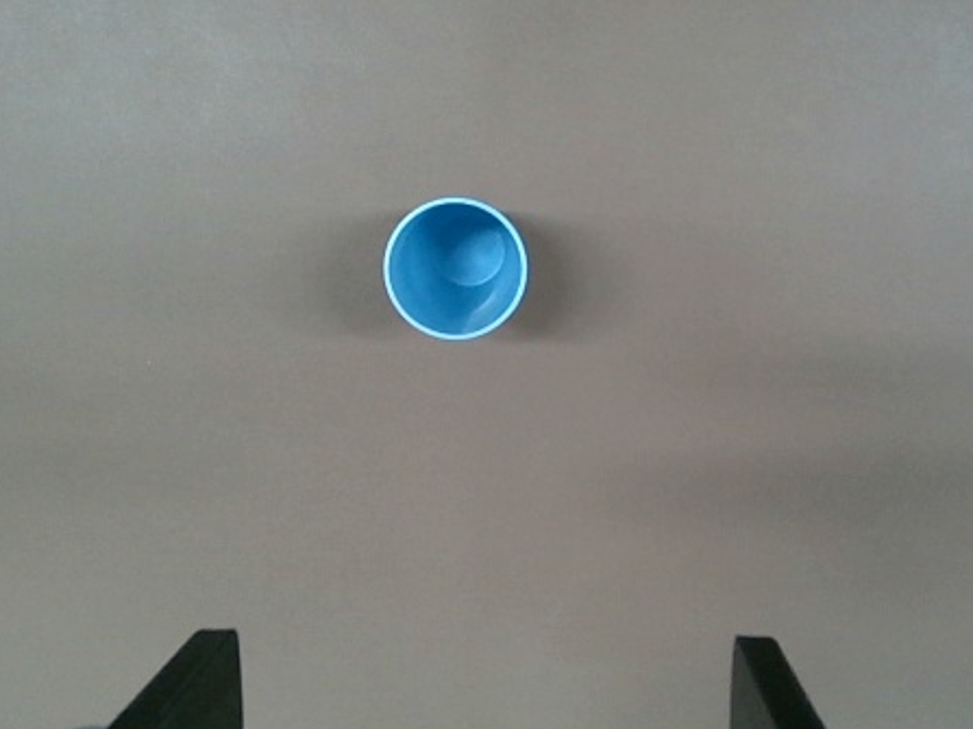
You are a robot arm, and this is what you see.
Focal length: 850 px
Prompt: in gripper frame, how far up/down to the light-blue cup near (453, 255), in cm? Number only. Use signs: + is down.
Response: -7

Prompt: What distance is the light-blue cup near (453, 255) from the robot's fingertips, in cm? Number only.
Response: 41

